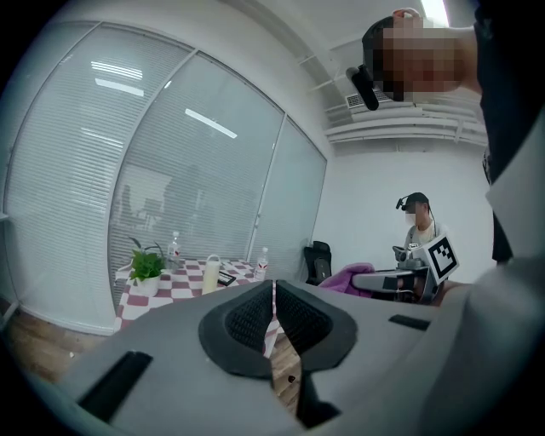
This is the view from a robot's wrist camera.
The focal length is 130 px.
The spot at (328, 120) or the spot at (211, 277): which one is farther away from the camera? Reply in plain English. That's the spot at (328, 120).
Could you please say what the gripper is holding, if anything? The gripper does not appear to be holding anything.
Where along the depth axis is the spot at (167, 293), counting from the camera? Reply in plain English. Estimated at 407 mm.
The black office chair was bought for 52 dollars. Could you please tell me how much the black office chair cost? 52 dollars
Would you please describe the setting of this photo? It is an indoor room with white walls and large glass panels with blinds behind them.
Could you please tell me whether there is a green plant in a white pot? Yes, there is.
